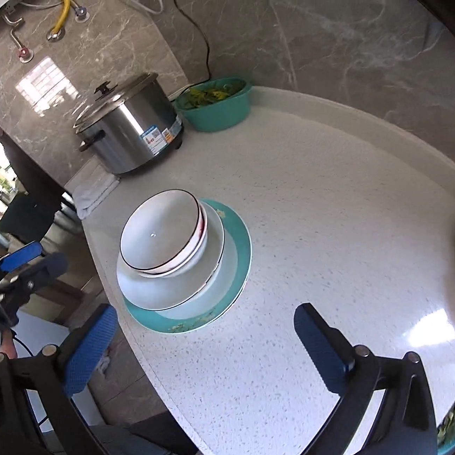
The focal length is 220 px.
the plain white bowl at x=169, y=211 depth	27.3 cm.
the plain white bowl at x=169, y=211 width estimate	11.6 cm.
the white plate at x=160, y=293 camera range	24.9 cm.
the steel pot depth value	41.1 cm.
